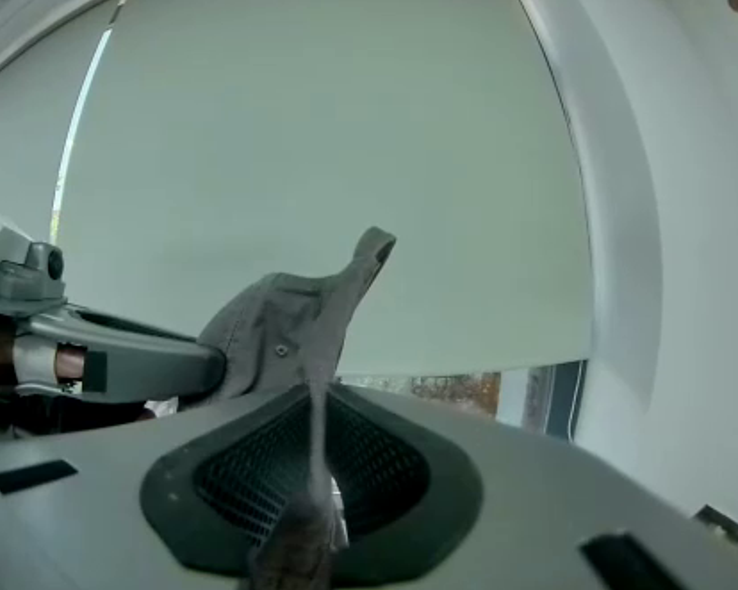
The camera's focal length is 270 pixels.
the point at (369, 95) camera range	0.61 m
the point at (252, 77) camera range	0.57 m
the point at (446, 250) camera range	0.65 m
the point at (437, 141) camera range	0.64 m
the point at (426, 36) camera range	0.62 m
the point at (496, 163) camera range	0.66 m
